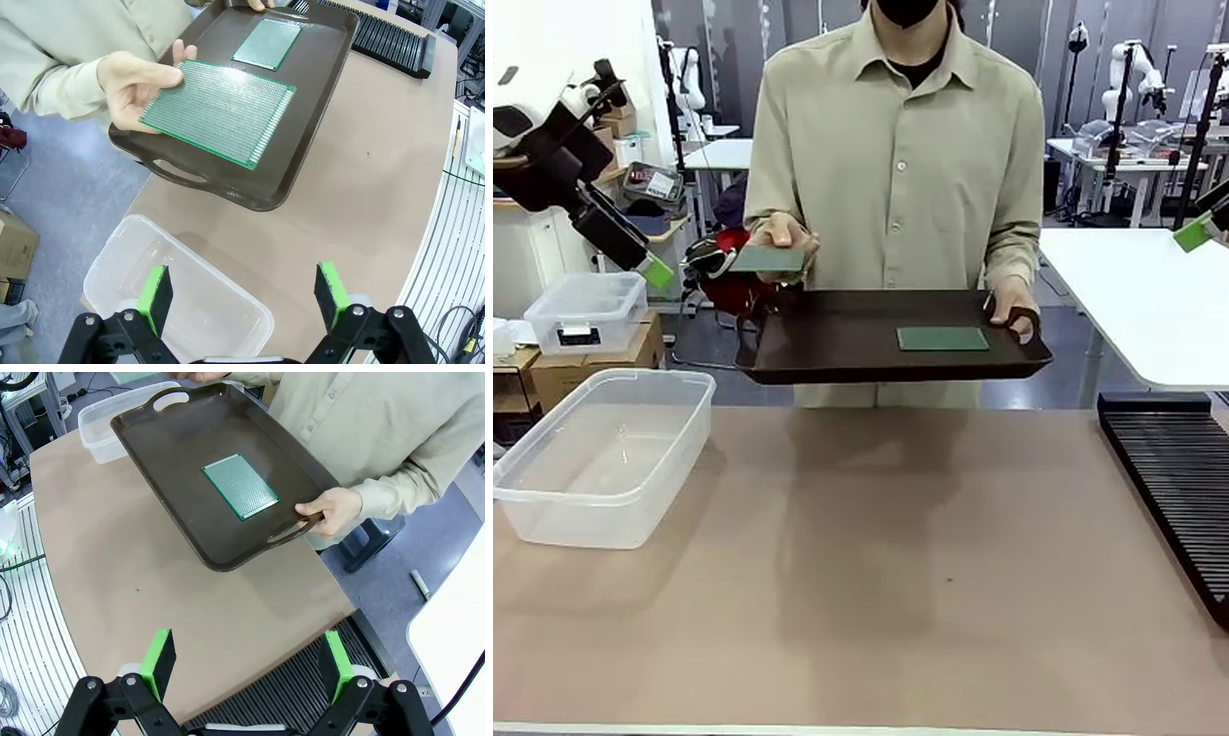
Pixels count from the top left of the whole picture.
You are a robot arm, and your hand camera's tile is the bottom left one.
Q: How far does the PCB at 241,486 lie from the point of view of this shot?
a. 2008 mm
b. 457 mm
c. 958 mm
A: b
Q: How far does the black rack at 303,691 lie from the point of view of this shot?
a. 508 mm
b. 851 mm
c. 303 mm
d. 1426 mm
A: a
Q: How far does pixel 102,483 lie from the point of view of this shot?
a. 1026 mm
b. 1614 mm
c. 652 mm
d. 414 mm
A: c
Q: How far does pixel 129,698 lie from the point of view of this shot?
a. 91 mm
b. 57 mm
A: a
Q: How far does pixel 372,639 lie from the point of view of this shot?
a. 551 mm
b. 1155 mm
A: a
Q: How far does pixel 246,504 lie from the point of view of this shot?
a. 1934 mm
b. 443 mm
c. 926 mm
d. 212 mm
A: b
